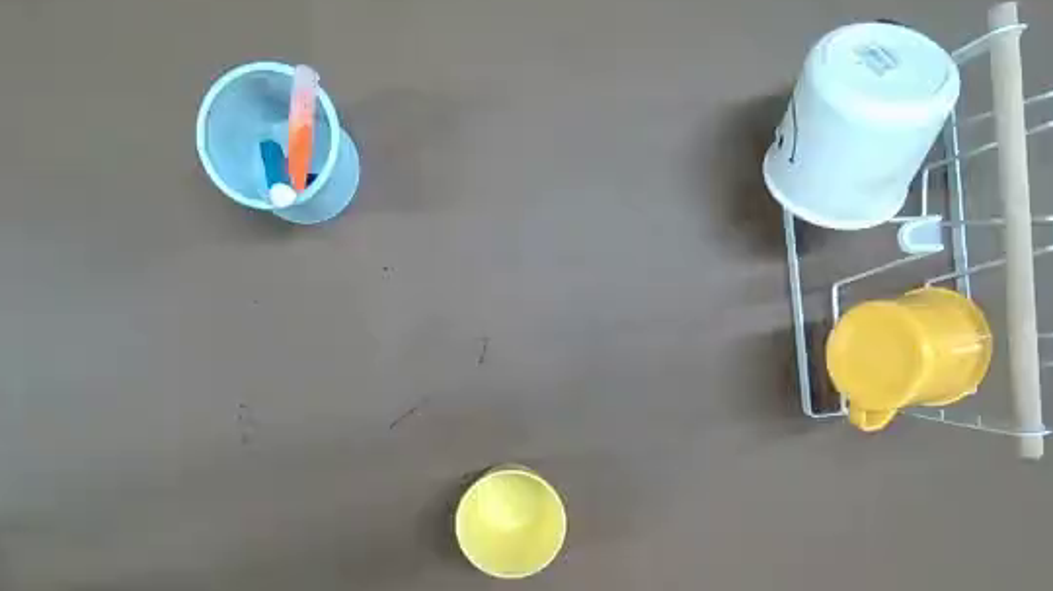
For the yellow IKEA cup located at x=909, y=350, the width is 6 cm.
